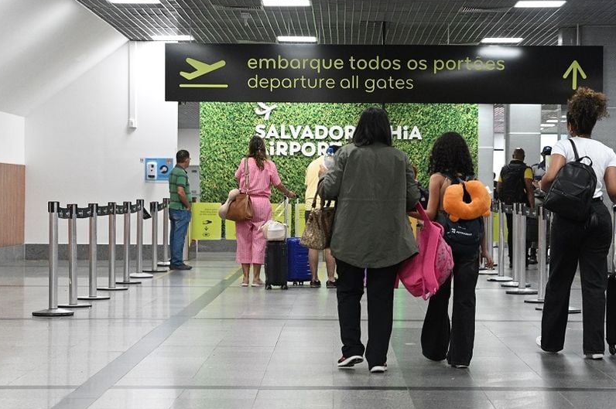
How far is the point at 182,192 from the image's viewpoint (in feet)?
47.6

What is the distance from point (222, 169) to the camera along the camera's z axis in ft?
67.2

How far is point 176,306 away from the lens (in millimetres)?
9979

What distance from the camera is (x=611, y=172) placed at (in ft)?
21.8

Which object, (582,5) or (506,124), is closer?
(582,5)

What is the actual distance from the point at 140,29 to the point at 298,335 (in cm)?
917

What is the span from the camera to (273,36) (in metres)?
16.0

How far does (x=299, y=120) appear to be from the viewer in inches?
787

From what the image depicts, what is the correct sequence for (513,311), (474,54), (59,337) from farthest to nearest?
(474,54), (513,311), (59,337)

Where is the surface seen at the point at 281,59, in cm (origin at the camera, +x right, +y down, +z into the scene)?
(-32, -175, 1233)

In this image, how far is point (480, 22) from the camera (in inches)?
570

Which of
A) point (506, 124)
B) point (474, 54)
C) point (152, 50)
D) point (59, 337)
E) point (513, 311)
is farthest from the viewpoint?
point (506, 124)

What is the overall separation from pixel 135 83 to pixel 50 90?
1373 millimetres

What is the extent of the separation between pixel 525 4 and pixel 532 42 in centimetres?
361

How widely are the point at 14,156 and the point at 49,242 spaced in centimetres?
831

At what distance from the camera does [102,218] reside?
17.7 metres

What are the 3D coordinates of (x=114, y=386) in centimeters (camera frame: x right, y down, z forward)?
(-109, 103, 587)

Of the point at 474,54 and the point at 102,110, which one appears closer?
the point at 474,54

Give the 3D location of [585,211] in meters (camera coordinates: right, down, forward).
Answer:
(1.77, 0.05, 6.45)

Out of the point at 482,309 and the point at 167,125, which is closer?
the point at 482,309

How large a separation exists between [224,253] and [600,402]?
14.5 meters

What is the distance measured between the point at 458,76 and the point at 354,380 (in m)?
7.05

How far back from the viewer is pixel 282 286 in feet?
39.2
